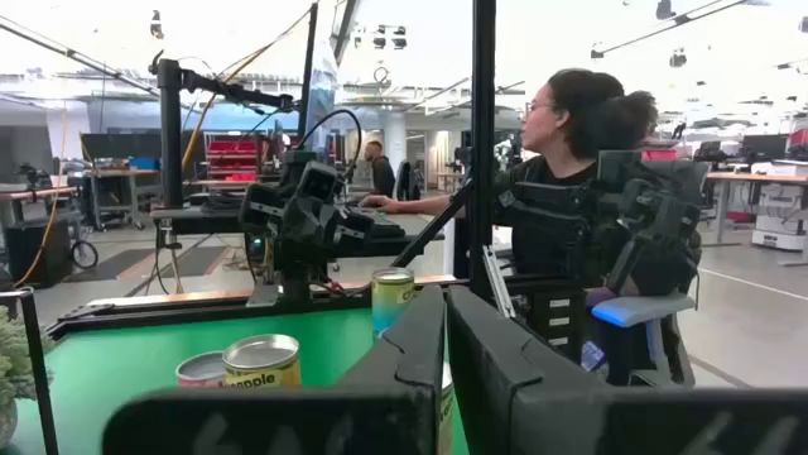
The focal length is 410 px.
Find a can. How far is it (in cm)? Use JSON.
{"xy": [261, 365], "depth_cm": 34.6}
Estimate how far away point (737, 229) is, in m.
4.94
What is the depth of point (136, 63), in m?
4.63
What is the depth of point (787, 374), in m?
2.22
